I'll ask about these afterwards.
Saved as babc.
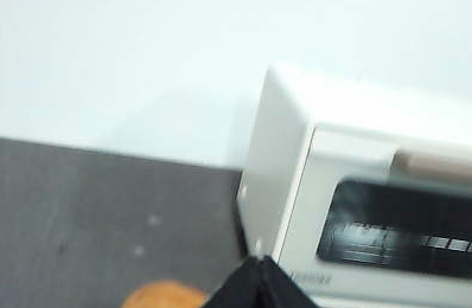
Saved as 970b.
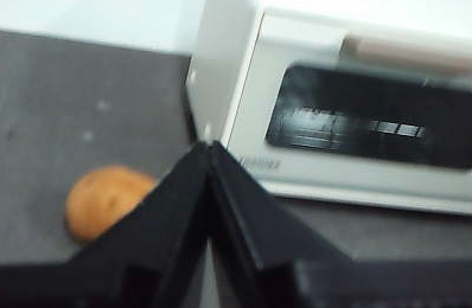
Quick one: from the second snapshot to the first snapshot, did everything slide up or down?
down

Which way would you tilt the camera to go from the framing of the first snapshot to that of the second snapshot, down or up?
down

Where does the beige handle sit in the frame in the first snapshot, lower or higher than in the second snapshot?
lower

